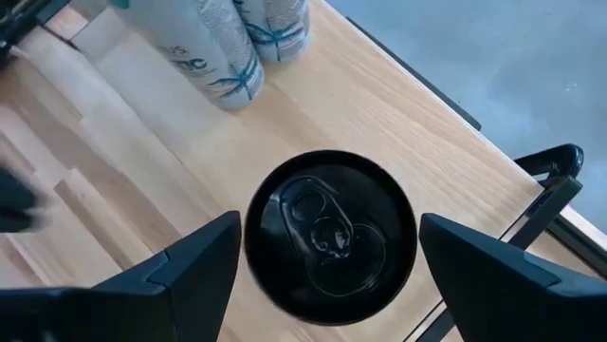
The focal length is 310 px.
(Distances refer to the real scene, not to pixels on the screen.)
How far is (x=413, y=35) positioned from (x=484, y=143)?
124.6 centimetres

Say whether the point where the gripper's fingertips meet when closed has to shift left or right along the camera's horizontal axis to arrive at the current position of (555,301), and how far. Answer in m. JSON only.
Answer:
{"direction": "right", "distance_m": 0.034}

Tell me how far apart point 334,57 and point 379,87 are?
49 millimetres

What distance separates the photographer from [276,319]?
0.38 m

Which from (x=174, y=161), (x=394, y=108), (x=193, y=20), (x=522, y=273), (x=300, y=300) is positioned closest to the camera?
(x=522, y=273)

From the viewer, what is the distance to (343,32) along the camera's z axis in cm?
27.6

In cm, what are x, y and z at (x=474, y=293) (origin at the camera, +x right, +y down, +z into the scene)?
(4.2, 3.1, 7.8)

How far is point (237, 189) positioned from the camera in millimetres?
261

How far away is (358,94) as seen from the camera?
26.6cm

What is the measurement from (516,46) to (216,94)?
4.818 feet

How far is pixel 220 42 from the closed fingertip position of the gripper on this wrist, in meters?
0.14

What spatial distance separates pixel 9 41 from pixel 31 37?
28 mm

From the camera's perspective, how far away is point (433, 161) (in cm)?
25.3

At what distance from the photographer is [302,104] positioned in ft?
0.88

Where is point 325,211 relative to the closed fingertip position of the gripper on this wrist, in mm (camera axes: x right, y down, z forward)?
(-5, -5, -10)

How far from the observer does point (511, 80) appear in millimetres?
1250

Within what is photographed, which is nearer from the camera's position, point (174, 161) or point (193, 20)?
point (193, 20)

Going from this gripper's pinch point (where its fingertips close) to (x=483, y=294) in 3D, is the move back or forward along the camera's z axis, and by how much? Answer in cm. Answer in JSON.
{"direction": "back", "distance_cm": 3.5}

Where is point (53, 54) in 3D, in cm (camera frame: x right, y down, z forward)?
(-39.3, -17.8, 46.7)

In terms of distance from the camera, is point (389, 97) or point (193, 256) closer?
point (193, 256)

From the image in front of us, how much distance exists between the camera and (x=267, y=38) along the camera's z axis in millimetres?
231

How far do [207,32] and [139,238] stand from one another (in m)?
0.34

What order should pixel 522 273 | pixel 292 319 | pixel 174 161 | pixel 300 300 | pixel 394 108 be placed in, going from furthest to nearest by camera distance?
pixel 174 161 → pixel 292 319 → pixel 394 108 → pixel 300 300 → pixel 522 273

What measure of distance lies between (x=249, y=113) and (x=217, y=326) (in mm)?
209

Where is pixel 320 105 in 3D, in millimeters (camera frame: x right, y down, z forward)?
(9, -56, 268)

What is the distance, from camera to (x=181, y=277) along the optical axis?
63mm
